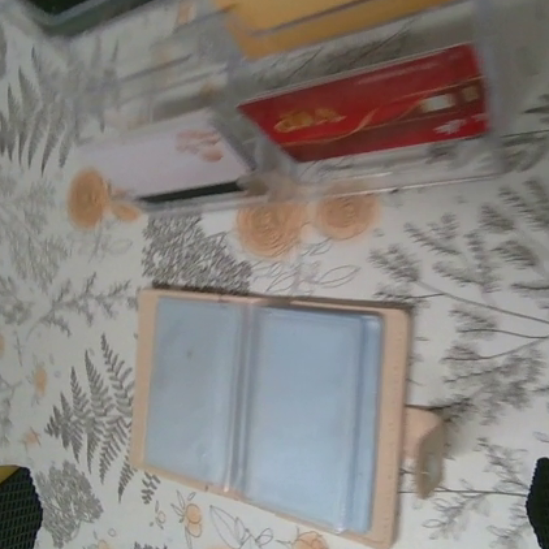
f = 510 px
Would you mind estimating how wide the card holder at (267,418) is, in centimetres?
That'd be about 10.2 centimetres.

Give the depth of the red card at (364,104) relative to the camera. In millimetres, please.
I'd say 192 millimetres.

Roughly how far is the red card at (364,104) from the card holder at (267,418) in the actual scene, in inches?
Straight line: 5.8 inches.

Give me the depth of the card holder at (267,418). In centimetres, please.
Around 24.6 centimetres.

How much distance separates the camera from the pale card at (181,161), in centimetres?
That's 24.4 centimetres.

